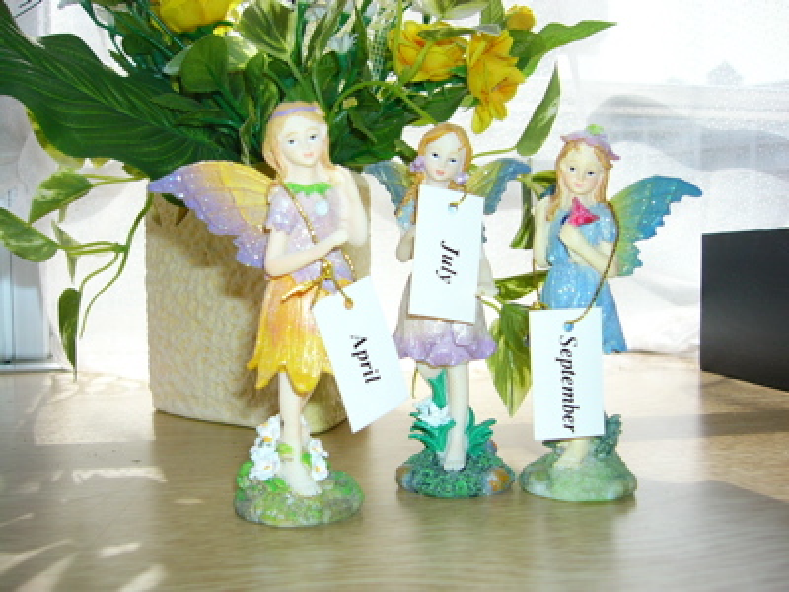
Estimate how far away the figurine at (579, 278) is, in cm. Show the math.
Edges: (606, 137), (528, 492)
Physical size ≈ 14.7 cm
Apparent size = √((606 - 528)² + (492 - 137)²) = 363 px
Focal length ≈ 800 px
Depth = focal length · physical size / apparent size = 800 · 14.7 / 363 = 32.4 cm
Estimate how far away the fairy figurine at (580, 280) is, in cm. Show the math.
Edges: (603, 134), (526, 490)
Physical size ≈ 14.7 cm
Apparent size = √((603 - 526)² + (490 - 134)²) = 364 px
Depth = focal length · physical size / apparent size = 800 · 14.7 / 364 = 32.3 cm
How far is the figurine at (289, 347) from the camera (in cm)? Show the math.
Edges: (232, 161), (329, 522)
Physical size ≈ 13.7 cm
Apparent size = √((329 - 232)² + (522 - 161)²) = 374 px
Depth = focal length · physical size / apparent size = 800 · 13.7 / 374 = 29.3 cm
